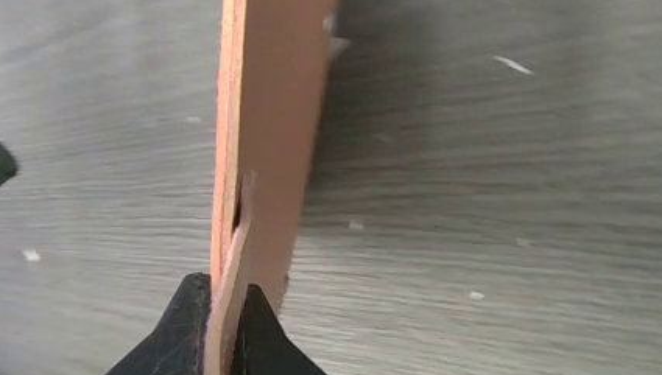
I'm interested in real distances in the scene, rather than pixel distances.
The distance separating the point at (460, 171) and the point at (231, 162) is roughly 118 mm.
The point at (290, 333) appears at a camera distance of 268 mm.
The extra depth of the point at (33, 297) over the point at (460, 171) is 207 mm.
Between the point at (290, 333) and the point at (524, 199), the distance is 112 mm.
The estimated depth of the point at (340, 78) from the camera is 238 mm.
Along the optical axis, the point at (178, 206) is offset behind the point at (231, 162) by 197 mm.
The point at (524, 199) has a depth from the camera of 202 mm.
